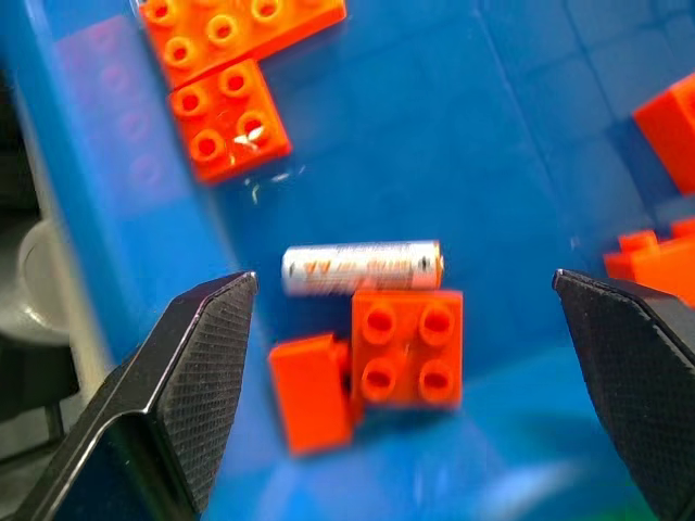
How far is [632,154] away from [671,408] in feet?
0.337

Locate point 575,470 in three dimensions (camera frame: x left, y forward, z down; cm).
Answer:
(-4.7, 8.6, 4.3)

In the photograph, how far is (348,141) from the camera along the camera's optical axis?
142mm

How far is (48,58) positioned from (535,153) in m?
0.137

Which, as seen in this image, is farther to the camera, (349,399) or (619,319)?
(349,399)

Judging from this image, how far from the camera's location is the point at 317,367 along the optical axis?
0.121 metres

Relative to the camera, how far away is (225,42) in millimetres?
133

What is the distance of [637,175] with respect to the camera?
0.137m

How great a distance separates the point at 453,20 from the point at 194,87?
88 millimetres

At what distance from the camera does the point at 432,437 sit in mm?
111

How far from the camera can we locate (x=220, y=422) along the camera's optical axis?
7.6cm

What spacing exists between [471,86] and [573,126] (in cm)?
3.6

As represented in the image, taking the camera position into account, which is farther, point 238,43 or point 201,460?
point 238,43

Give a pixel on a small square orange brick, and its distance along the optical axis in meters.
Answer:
(406,347), 0.121 meters

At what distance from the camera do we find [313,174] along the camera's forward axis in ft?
0.463

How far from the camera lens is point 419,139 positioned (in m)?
0.142

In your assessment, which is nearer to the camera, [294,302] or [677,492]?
[677,492]

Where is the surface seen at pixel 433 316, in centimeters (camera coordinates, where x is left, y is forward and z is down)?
(-2.6, 12.1, 1.6)
